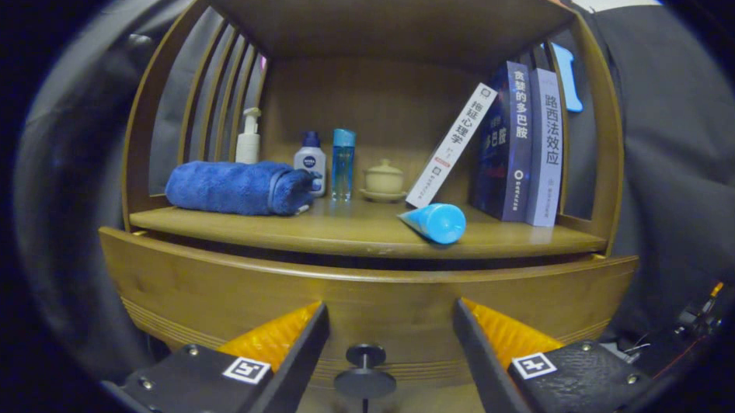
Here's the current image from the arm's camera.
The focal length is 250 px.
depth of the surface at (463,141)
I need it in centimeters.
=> 34.6
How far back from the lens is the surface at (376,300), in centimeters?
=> 14.1
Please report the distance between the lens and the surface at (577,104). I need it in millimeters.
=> 541
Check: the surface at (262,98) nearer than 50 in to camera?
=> yes
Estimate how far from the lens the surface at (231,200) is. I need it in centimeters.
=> 24.1
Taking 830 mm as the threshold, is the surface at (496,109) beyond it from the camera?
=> no
